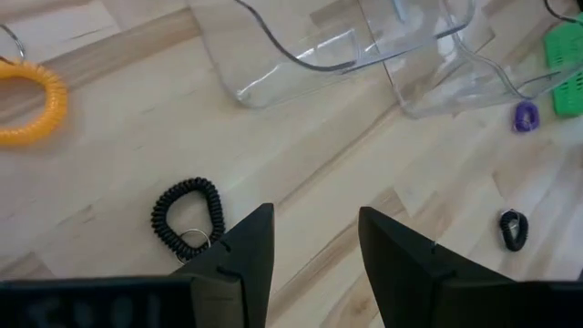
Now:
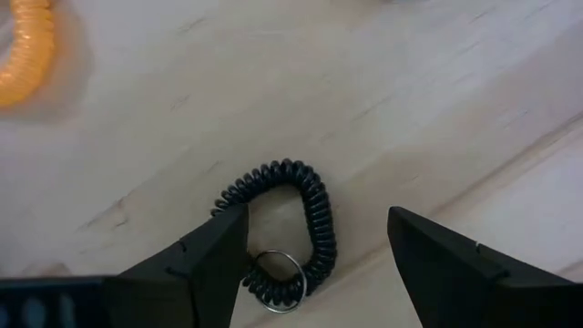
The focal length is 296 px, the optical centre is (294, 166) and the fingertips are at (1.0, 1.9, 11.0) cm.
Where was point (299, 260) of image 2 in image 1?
[207, 234]
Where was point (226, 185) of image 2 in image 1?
[162, 191]
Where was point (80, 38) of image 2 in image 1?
[82, 111]
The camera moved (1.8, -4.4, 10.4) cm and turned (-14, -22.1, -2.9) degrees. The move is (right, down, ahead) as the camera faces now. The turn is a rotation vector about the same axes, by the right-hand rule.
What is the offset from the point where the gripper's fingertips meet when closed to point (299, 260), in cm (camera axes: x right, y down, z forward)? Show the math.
Match in image 1: (207, 234)
Lens distortion: small
Corrected for the turn = (207, 234) rotated by (14, 22.1, 2.9) degrees = (323, 157)
Disparity in y = 157 − 260 = -103 px
Pixels from centre = 157 − 166 = -9 px
Depth = (focal length × move down − pixels from centre × move ahead) ÷ disparity = (296 × (-4.4) − (-9) × 10.4) ÷ (-103) = (-1302.4 − (-93.6)) ÷ (-103) = -1208.8 ÷ (-103) = 11.7 cm
Right of the camera = (x − centre x) × depth ÷ focal length = (299 − 294) × 11.7 ÷ 296 = 0.2 cm
Down from the camera = (y − centre y) × depth ÷ focal length = (260 − 166) × 11.7 ÷ 296 = 3.7 cm
From the fingertips = (right, down, depth) − fingertips = (0.2, 3.7, 11.7) − (1.0, 1.9, 11.0) = (-0.8, 1.8, 0.7) cm
Between the fingers? no
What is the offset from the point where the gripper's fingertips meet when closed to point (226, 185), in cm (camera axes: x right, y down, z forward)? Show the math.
Match in image 1: (162, 191)
Lens distortion: small
Corrected for the turn = (162, 191) rotated by (14, 22.1, 2.9) degrees = (285, 115)
Disparity in y = 115 − 185 = -70 px
Pixels from centre = 115 − 166 = -51 px
Depth = (focal length × move down − pixels from centre × move ahead) ÷ disparity = (296 × (-4.4) − (-51) × 10.4) ÷ (-70) = (-1302.4 − (-530.4)) ÷ (-70) = -772 ÷ (-70) = 11.0 cm
Right of the camera = (x − centre x) × depth ÷ focal length = (226 − 294) × 11.0 ÷ 296 = -2.5 cm
Down from the camera = (y − centre y) × depth ÷ focal length = (185 − 166) × 11.0 ÷ 296 = 0.7 cm
From the fingertips = (right, down, depth) − fingertips = (-2.5, 0.7, 11.0) − (1.0, 1.9, 11.0) = (-3.5, -1.2, 0.0) cm
Between the fingers? maybe
